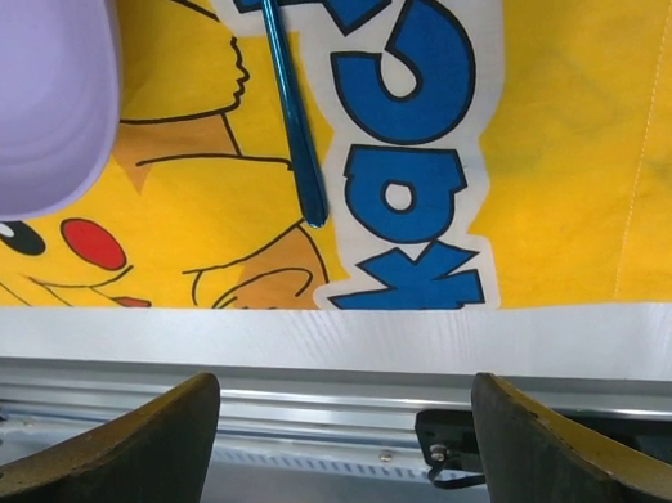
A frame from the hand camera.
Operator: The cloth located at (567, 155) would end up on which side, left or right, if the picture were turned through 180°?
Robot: Left.
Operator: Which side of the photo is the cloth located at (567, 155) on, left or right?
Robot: Right.
